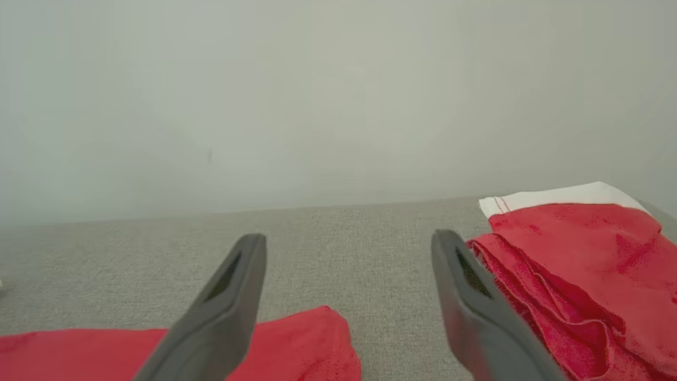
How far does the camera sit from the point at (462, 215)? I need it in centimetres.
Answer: 37.5cm
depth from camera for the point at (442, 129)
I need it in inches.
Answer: 20.4in
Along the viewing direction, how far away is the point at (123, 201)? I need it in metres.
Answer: 0.588m
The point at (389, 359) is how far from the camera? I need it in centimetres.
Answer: 23.1cm
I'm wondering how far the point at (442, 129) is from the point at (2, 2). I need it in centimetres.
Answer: 51.2cm
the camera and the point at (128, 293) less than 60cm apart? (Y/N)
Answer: Y
